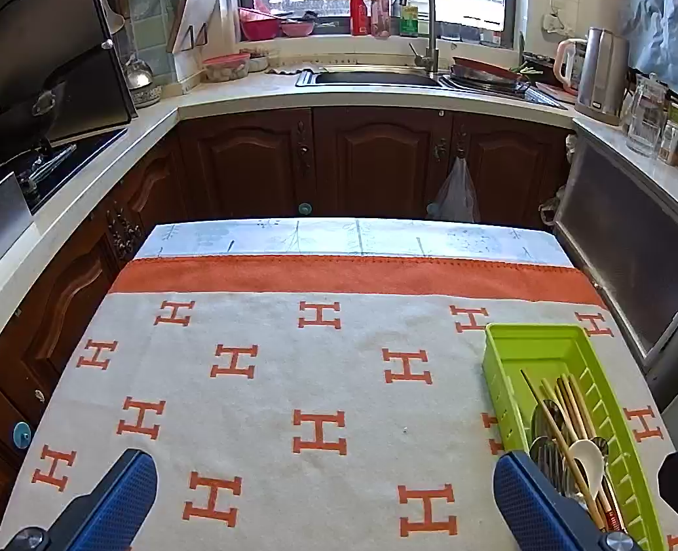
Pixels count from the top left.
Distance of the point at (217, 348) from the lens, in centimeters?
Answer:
It's 41.0 cm away.
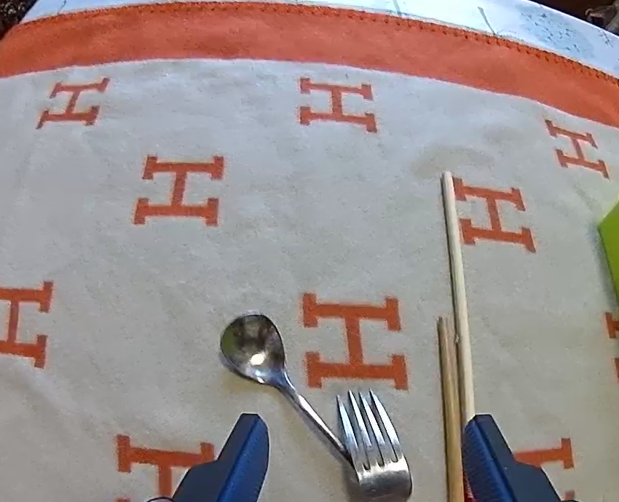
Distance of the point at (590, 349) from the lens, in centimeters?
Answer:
It's 20.8 cm away.
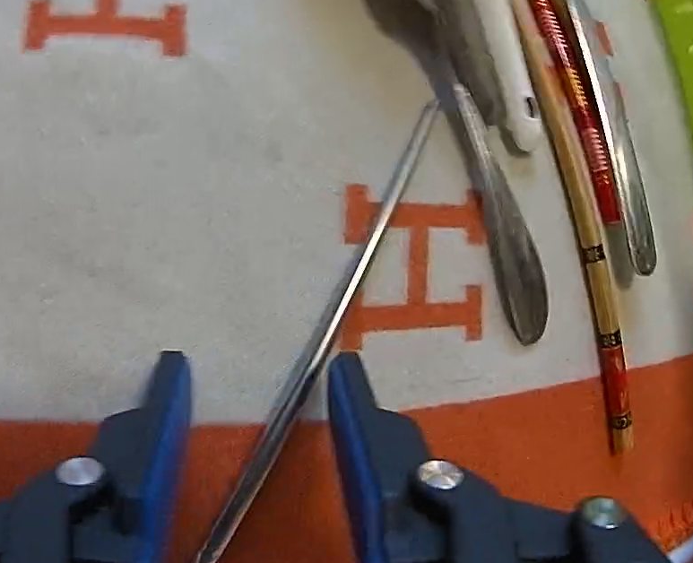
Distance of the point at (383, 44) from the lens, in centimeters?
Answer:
It's 15.8 cm away.
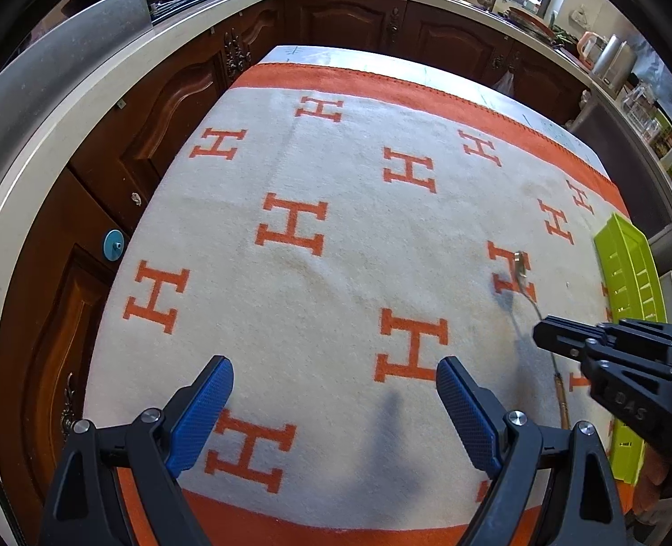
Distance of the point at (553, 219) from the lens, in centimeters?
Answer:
It's 22.1 cm away.
